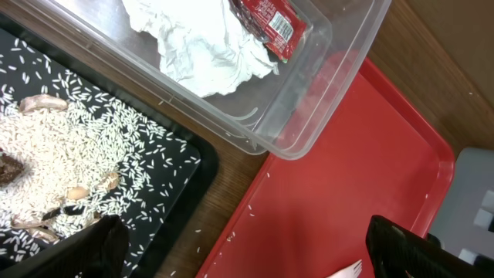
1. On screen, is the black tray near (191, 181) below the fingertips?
No.
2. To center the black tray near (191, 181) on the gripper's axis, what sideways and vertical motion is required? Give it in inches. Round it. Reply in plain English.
To center the black tray near (191, 181) on the tool axis, the gripper moves 2 inches left and 3 inches down.
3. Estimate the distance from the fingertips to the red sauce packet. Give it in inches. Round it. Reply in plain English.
Straight-line range from the fingertips to the red sauce packet: 9 inches.
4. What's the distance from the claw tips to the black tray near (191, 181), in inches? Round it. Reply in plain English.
From the fingertips, the distance to the black tray comes to 7 inches.
